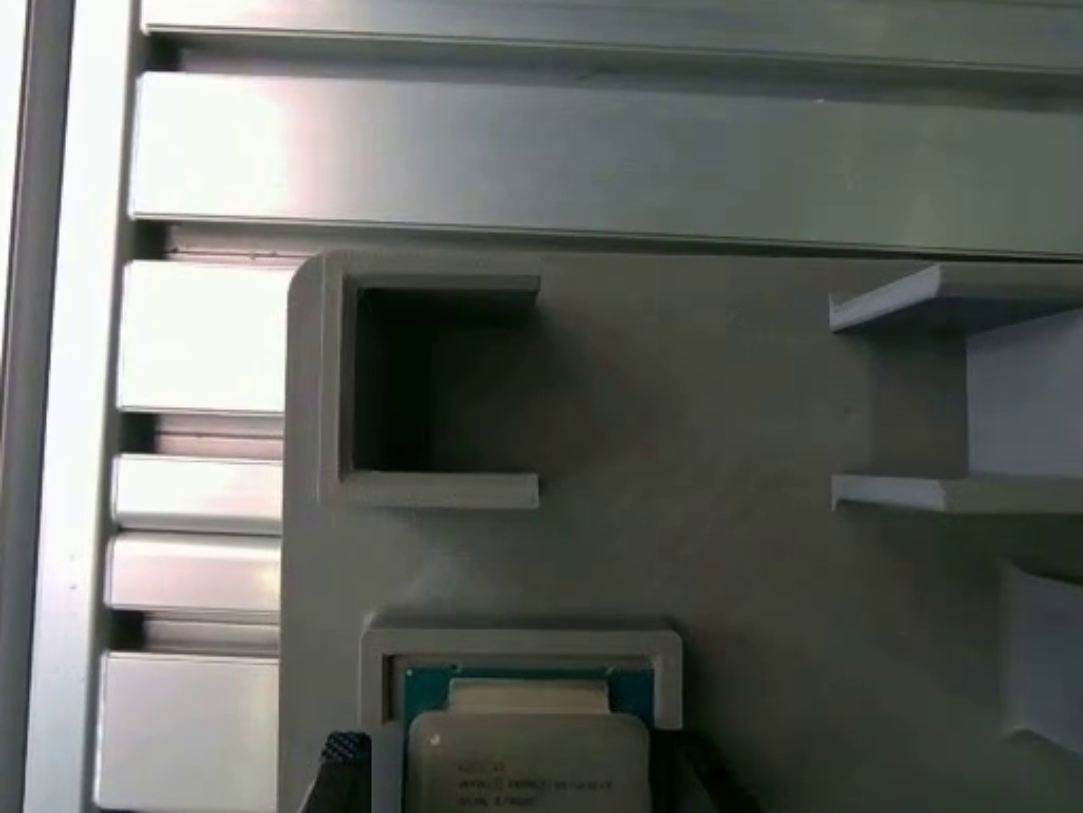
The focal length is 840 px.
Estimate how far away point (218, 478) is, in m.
0.169
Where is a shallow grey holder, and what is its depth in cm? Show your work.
Location: (1054, 349)
Edge pixels: (992, 269), (992, 512)
Span in pixels = 512 - 269 = 243 px
True span ≈ 3.7 cm
Distance = focal length * true span / span in pixels = 840 * 3.7 / 243 = 12.8 cm
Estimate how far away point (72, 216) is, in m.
0.171
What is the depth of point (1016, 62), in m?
0.174
